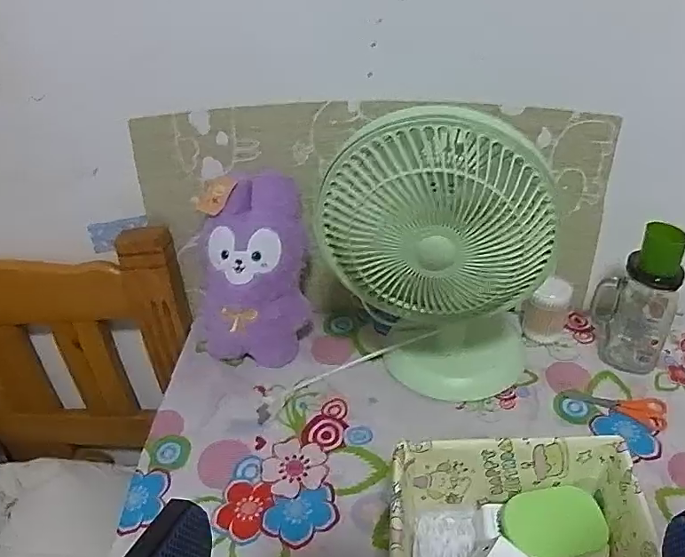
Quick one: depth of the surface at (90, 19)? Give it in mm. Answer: 546
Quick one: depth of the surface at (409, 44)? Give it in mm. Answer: 561
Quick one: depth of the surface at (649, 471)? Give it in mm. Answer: 470
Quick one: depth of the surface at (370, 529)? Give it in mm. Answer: 455
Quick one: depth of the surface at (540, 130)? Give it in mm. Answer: 601
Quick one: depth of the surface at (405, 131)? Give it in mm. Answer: 412
